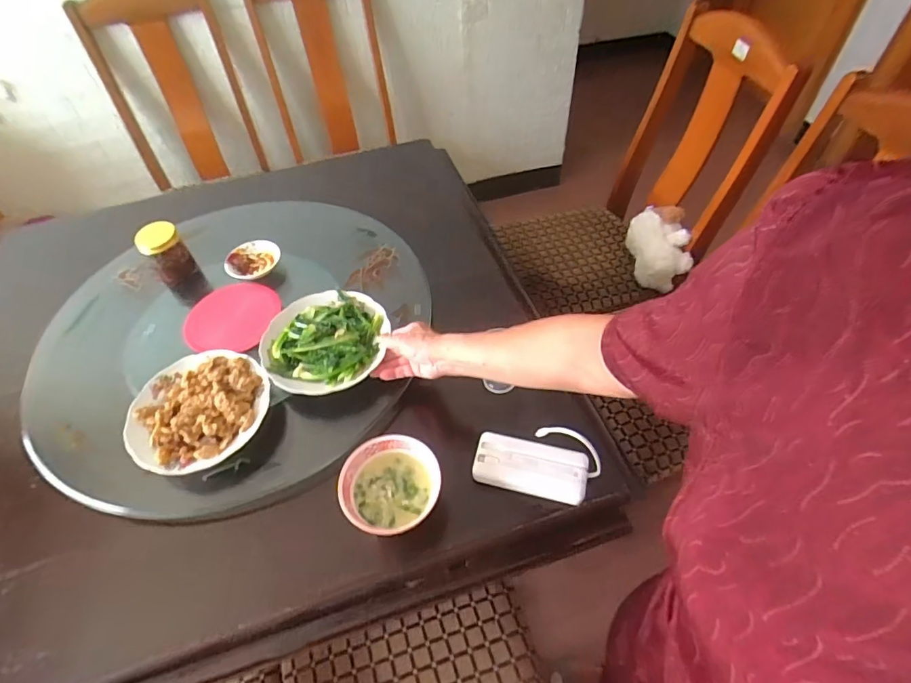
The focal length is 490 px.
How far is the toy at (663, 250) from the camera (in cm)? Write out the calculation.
Edge pixels: (663, 206), (663, 293)
Real size: about 23.4 cm
Size in the image = 293 - 206 = 87 px
Depth = focal length * real size / size in the image = 490 * 23.4 / 87 = 131.8 cm
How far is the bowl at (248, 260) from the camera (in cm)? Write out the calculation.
Edge pixels: (223, 266), (281, 255)
Real size: about 11.3 cm
Size in the image = sqrt((281 - 223)^2 + (266 - 255)^2) = 59 px
Depth = focal length * real size / size in the image = 490 * 11.3 / 59 = 93.8 cm
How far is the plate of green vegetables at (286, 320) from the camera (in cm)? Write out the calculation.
Edge pixels: (257, 349), (386, 349)
Real size: about 20.9 cm
Size in the image = 386 - 257 = 129 px
Depth = focal length * real size / size in the image = 490 * 20.9 / 129 = 79.4 cm
